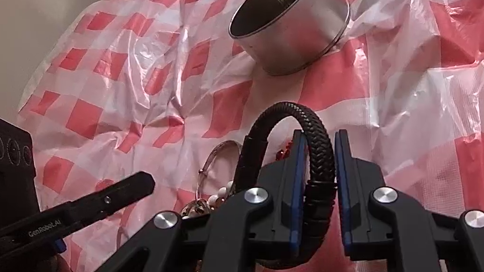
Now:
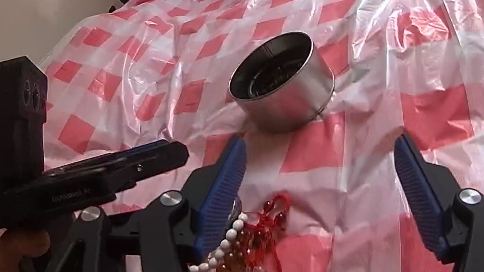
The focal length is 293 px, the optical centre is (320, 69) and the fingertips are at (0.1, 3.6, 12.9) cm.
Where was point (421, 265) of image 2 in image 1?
out of view
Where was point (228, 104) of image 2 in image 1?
[236, 55]
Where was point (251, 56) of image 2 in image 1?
out of view
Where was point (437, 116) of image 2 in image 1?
[478, 23]
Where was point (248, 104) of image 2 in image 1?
[252, 41]
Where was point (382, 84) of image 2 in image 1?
out of view
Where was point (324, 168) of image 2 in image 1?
[347, 101]
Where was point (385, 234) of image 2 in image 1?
[439, 171]
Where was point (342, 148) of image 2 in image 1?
[367, 75]
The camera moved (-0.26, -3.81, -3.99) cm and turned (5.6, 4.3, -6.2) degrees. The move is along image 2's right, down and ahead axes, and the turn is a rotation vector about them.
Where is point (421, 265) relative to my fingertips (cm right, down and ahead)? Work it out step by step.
In image 1: out of view, so can't triangulate
Depth: about 12.0 cm
Right of the camera: about 5.2 cm
Down from the camera: about 10.2 cm
Offset = (right, down, depth) - fingertips = (5.2, 10.2, 12.0) - (0.1, 3.6, 12.9) = (5.1, 6.6, -0.9) cm
Would closing now pinch that exact spot? no
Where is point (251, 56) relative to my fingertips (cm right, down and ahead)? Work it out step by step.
In image 1: out of view, so can't triangulate
Depth: about 32.2 cm
Right of the camera = (x - centre x) * depth / focal length = (251 - 320) * 32.2 / 293 = -7.6 cm
Down from the camera = (y - centre y) * depth / focal length = (56 - 69) * 32.2 / 293 = -1.4 cm
Offset = (right, down, depth) - fingertips = (-7.6, -1.4, 32.2) - (0.1, 3.6, 12.9) = (-7.7, -5.0, 19.3) cm
Would closing now pinch that exact spot? no
